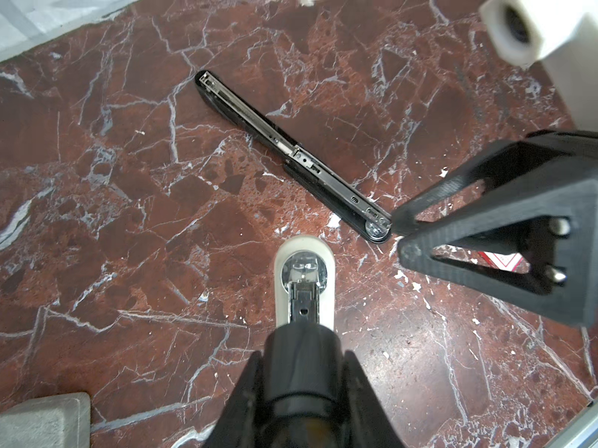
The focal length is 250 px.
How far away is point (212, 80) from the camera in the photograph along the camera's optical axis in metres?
0.297

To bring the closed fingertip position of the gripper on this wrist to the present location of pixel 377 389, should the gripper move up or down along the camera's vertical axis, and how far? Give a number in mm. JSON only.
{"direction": "down", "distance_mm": 125}

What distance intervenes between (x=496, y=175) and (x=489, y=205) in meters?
0.054

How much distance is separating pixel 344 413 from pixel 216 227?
0.262 m

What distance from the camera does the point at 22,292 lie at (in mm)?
282

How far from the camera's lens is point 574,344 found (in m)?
0.300

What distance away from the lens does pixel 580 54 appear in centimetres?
9.4

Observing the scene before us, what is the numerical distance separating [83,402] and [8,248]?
0.591 ft

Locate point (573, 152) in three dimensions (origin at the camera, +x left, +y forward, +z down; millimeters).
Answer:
(-118, 104, -29)

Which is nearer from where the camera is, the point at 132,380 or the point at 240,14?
the point at 132,380

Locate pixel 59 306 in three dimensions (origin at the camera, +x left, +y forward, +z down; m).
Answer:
(0.260, 0.282, 0.084)

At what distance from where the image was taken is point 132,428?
269mm

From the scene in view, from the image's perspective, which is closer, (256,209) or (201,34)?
(256,209)

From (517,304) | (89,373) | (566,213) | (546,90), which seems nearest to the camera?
(566,213)

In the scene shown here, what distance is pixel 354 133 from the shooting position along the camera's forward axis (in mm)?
326

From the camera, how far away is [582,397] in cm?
29.2

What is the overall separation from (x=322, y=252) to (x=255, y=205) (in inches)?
6.95

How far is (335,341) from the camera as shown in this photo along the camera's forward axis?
0.272 ft

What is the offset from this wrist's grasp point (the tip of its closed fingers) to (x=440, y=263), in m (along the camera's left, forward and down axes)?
(-0.071, 0.033, -0.032)

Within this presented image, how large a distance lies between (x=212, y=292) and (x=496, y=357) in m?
0.343

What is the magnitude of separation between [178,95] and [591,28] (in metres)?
0.358

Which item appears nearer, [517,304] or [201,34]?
[517,304]

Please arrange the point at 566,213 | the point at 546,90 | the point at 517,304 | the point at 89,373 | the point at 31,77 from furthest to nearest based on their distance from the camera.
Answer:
the point at 546,90
the point at 31,77
the point at 89,373
the point at 517,304
the point at 566,213

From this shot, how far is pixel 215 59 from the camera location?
0.330 m

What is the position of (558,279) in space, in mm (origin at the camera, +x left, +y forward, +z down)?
(-113, 106, 23)

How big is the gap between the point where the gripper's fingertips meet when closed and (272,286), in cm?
20.4

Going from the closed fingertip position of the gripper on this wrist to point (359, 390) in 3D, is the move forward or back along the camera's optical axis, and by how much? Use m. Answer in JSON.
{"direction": "back", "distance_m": 0.025}
